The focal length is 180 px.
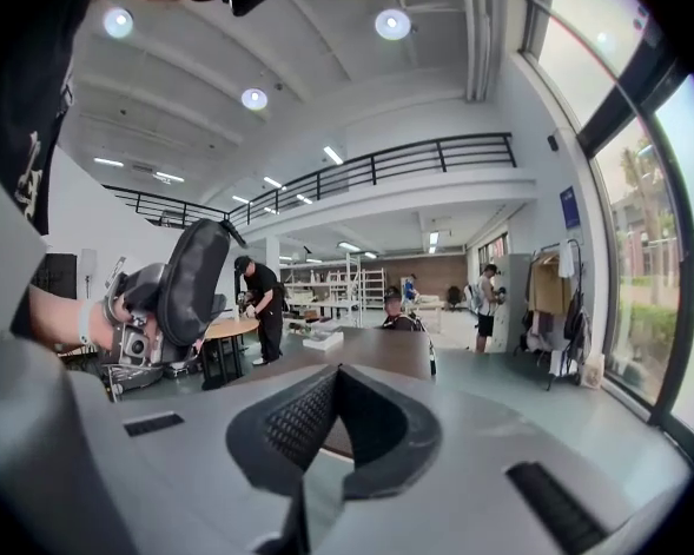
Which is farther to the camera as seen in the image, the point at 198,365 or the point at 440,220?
the point at 440,220

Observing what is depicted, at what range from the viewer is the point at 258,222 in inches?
167.42

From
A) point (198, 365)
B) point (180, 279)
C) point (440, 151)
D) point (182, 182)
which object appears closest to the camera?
point (180, 279)

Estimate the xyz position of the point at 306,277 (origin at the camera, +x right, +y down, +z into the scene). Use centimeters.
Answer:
(-111.7, -0.3, 488.6)

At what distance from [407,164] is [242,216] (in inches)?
212.70

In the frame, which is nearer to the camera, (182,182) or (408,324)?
(408,324)

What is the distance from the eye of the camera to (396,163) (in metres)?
3.089

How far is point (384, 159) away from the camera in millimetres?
3148

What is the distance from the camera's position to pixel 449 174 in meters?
2.466

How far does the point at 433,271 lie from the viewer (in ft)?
23.376

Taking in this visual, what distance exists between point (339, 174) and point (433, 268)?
543.5cm

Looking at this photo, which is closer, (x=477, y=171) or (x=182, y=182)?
(x=477, y=171)

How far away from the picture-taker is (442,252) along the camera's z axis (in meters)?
6.967

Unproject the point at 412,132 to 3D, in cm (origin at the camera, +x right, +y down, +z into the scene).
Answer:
(137.0, -293.8, 295.3)

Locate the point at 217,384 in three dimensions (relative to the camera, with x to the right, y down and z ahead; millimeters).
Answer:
(-1560, 1307, 1653)

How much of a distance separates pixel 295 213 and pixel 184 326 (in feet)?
13.048

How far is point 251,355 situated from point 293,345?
2.983ft

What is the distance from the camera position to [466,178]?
7.717 feet

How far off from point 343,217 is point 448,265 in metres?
5.599

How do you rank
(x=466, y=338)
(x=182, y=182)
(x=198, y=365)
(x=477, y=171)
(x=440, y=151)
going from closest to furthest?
(x=198, y=365) < (x=477, y=171) < (x=440, y=151) < (x=466, y=338) < (x=182, y=182)

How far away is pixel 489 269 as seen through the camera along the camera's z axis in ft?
9.334

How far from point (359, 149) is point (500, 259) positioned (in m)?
3.684

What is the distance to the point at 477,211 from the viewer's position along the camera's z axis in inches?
135.08
